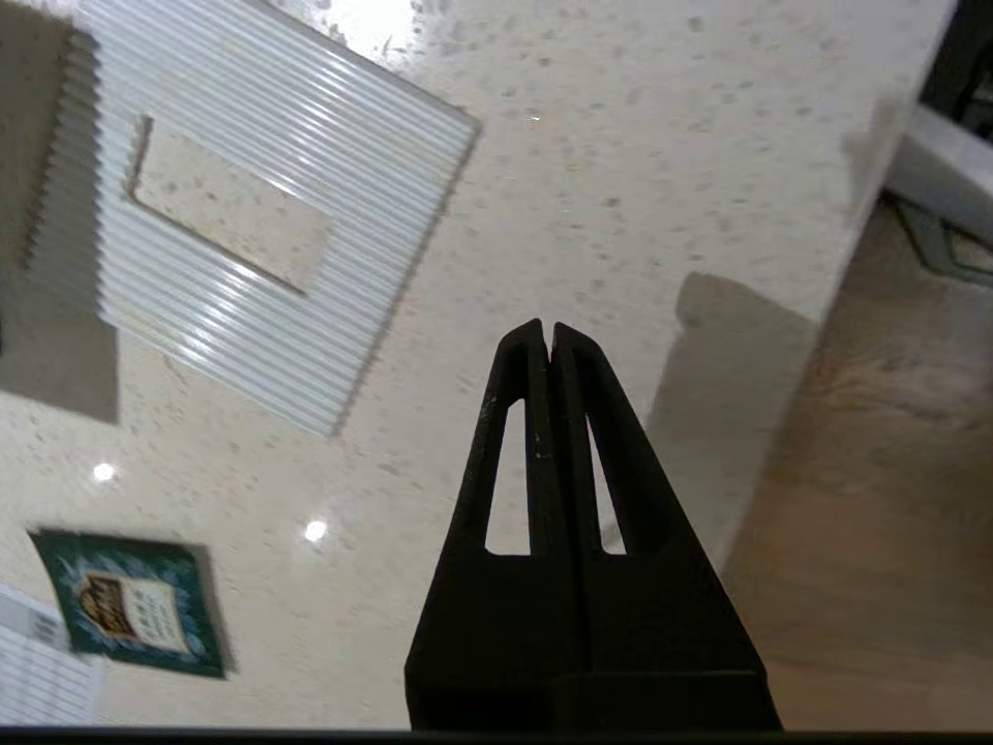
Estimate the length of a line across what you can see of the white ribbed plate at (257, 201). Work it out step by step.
Actual span ≈ 12.7 cm
Opposite edges: (61, 96), (404, 279)
Span in the image = √((404 − 61)² + (279 − 96)²) = 389 px
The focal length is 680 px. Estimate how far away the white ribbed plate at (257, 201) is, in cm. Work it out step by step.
Depth = focal length × actual span ÷ span in the image = 680 × 12.7 ÷ 389 = 22.2 cm
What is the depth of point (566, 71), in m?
0.192
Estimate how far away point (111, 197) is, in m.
0.231
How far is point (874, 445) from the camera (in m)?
1.018
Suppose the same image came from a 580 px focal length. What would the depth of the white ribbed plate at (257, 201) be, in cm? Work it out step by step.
Depth = focal length × actual span ÷ span in the image = 580 × 12.7 ÷ 389 = 18.9 cm
